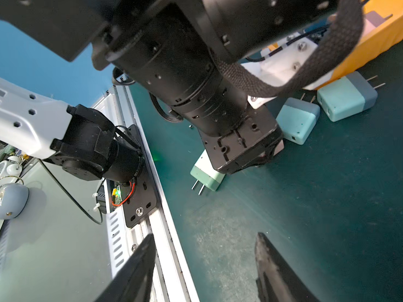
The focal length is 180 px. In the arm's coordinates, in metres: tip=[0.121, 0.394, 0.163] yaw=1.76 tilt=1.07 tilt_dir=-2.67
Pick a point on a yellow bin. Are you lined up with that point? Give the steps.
Yellow bin: pixel (392, 34)
Going straight down, the gripper lands at: (264, 258)
Gap right in the picture ≈ 0.179 m
Gap up in the picture ≈ 0.198 m
Picture right, in the arm's axes = (cos(yaw), sin(yaw)) = (cos(1.76), sin(1.76)) = (-0.188, 0.982)
Picture up, in the arm's axes = (-sin(yaw), cos(yaw)) = (-0.982, -0.188)
Move = gap right × picture right + gap up × picture up = 0.179 × (-0.188, 0.982) + 0.198 × (-0.982, -0.188) = (-0.228, 0.139) m
Target = tip + move = (0.121, 0.394) + (-0.228, 0.139) = (-0.107, 0.533) m
Distance to move = √((-0.228)² + 0.139²) = 0.267 m
Lined up (within 0.02 m)? 0.267 ≥ 0.02, so no
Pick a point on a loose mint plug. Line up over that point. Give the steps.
Loose mint plug: pixel (205, 174)
Going straight down, the gripper lands at: (264, 258)
Gap right in the picture ≈ -0.059 m
Gap up in the picture ≈ 0.095 m
Picture right, in the arm's axes = (cos(yaw), sin(yaw)) = (cos(1.76), sin(1.76)) = (-0.188, 0.982)
Picture up, in the arm's axes = (-sin(yaw), cos(yaw)) = (-0.982, -0.188)
Move = gap right × picture right + gap up × picture up = -0.059 × (-0.188, 0.982) + 0.095 × (-0.982, -0.188) = (-0.082, -0.076) m
Target = tip + move = (0.121, 0.394) + (-0.082, -0.076) = (0.039, 0.318) m
Distance to move = √((-0.082)² + (-0.076)²) = 0.112 m
Lined up before the move (within 0.02 m)? 0.112 ≥ 0.02, so no
